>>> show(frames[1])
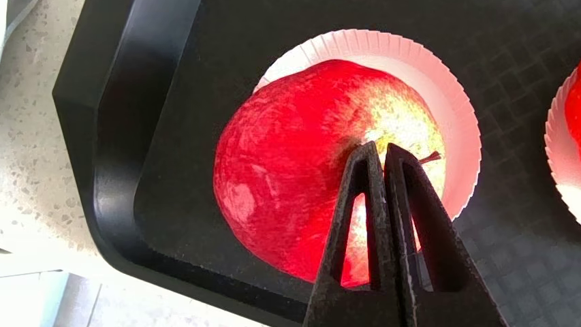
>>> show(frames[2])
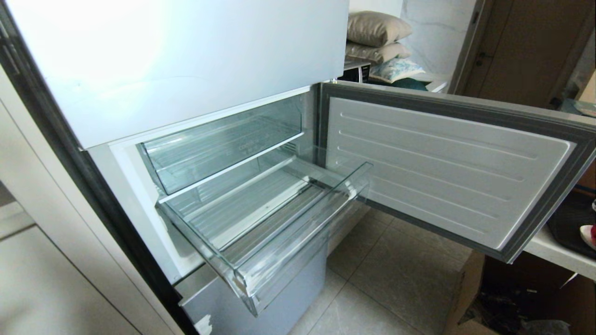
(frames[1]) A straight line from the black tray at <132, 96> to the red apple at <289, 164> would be 12.8 centimetres long.
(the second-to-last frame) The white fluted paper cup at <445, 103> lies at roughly 20.2 centimetres from the camera.
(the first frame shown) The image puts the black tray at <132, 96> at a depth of 23.2 centimetres.
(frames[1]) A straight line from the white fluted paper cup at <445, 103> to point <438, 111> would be 0.6 centimetres long.
